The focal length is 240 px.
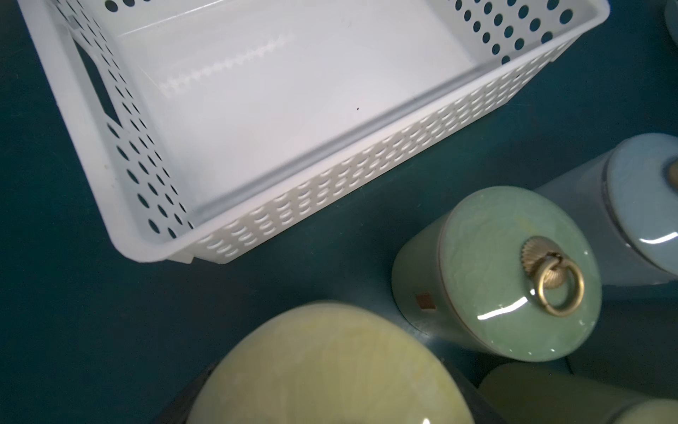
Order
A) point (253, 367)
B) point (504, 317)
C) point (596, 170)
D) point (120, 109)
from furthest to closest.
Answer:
point (120, 109) → point (596, 170) → point (504, 317) → point (253, 367)

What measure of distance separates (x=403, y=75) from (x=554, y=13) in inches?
4.55

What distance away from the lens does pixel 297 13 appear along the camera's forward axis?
240 mm

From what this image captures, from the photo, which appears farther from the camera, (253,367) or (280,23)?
(280,23)

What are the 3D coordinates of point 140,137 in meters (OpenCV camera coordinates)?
(-0.138, -0.060, 0.168)

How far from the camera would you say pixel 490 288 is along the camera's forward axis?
0.342 feet

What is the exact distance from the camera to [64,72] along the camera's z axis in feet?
0.393

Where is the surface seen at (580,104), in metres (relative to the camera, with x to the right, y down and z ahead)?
(0.252, -0.120, 0.244)

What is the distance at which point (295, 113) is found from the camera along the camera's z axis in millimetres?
214

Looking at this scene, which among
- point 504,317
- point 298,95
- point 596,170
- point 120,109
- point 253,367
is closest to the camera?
point 253,367

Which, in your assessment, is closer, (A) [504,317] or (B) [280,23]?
(A) [504,317]

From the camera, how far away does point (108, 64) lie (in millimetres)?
181

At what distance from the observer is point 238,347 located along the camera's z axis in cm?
6.3

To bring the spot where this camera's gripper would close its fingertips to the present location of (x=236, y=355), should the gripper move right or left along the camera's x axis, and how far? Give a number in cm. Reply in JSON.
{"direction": "left", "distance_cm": 2.6}

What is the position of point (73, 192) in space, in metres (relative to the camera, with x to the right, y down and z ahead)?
(-0.203, -0.026, 0.184)

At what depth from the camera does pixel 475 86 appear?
0.458ft

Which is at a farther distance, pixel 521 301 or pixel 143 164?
pixel 143 164

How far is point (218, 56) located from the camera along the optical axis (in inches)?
8.71

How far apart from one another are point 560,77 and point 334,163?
0.967 feet

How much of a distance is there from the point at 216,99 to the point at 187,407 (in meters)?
0.219

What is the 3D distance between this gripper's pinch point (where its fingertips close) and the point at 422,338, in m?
0.111

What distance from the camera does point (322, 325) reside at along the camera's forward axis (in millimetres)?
63

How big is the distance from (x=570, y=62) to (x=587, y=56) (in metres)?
0.023

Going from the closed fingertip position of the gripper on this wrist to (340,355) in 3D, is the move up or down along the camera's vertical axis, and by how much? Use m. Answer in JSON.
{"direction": "up", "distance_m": 0.021}

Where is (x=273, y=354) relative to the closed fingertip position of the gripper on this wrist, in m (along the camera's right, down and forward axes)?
(-0.016, -0.021, -0.036)

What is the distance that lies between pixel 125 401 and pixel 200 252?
12.0 cm

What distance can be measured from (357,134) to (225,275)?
6.14 inches
